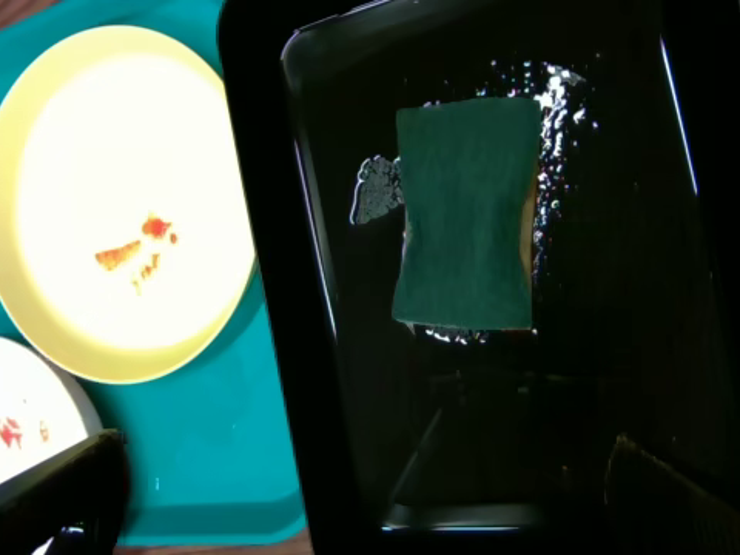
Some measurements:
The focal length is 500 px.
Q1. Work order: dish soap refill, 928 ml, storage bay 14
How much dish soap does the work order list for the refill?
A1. 928 ml

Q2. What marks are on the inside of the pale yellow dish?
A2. Reddish-orange smears or bits

Q3. How close are the fingertips to the black tray at column 711, row 309, distance-wise in centimeters?
A3. 17.3 centimeters

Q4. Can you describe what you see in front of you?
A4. I see a shiny black tray holding a sponge with a dark green top, with wet, bubbly patches around it. To the left is a teal tray with a pale yellow dish and part of a white dish, both with reddish-orange bits or stains on them. Dark gripper fingers show at the lower edges.

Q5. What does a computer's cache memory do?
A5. Stores frequently used data for quick access

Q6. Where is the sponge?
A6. The sponge is lying in the black tray.

Q7. From this vantage point, how far off is the green sponge at column 463, row 215 in centimeters?
A7. 20.1 centimeters

Q8. Is the green sponge at column 463, row 215 left or right of the robot hand?
A8. Right

